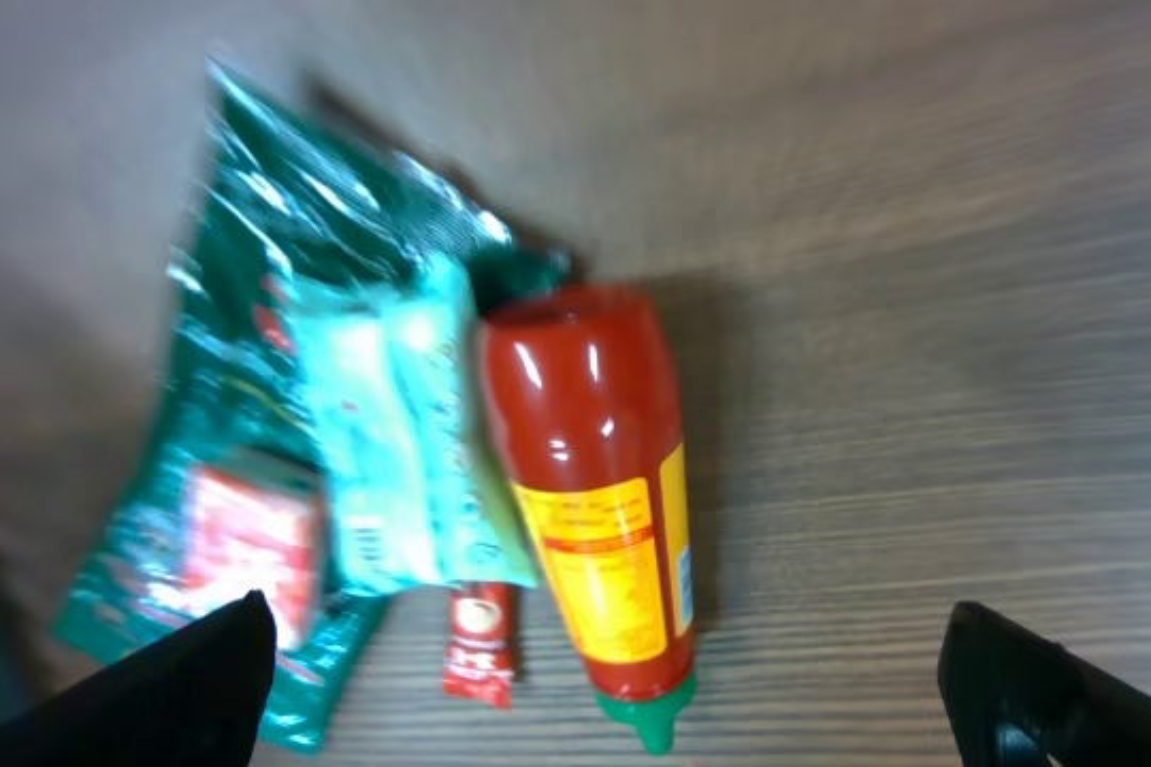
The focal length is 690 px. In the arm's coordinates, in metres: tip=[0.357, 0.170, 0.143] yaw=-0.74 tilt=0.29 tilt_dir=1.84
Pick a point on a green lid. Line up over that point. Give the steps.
Green lid: pixel (649, 714)
Spot straight below the gripper: (718, 362)
Offset right in the picture ≈ -0.015 m
Offset up in the picture ≈ -0.122 m
Picture right, in the arm's axes = (cos(yaw), sin(yaw)) = (cos(-0.74), sin(-0.74)) = (0.738, -0.674)
Picture up, in the arm's axes = (-sin(yaw), cos(yaw)) = (0.674, 0.738)
Move = offset right · picture right + offset up · picture up = -0.015 · (0.738, -0.674) + (-0.122) · (0.674, 0.738) = (-0.093, -0.080) m
Goal = tip + move = (0.357, 0.170) + (-0.093, -0.080) = (0.264, 0.090) m
Distance to move = √((-0.093)² + (-0.080)²) = 0.123 m
Lined up before moving (within 0.02 m)? 0.123 ≥ 0.02, so no
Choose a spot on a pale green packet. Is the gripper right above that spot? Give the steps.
Pale green packet: pixel (423, 503)
Spot straight below the gripper: (718, 362)
Offset right in the picture ≈ -0.099 m
Offset up in the picture ≈ -0.049 m
Picture right, in the arm's axes = (cos(yaw), sin(yaw)) = (cos(-0.74), sin(-0.74)) = (0.738, -0.674)
Picture up, in the arm's axes = (-sin(yaw), cos(yaw)) = (0.674, 0.738)
Move = offset right · picture right + offset up · picture up = -0.099 · (0.738, -0.674) + (-0.049) · (0.674, 0.738) = (-0.106, 0.031) m
Goal = tip + move = (0.357, 0.170) + (-0.106, 0.031) = (0.251, 0.201) m
Distance to move = √((-0.106)² + 0.031²) = 0.110 m
Lined up (within 0.02 m)? 0.110 ≥ 0.02, so no
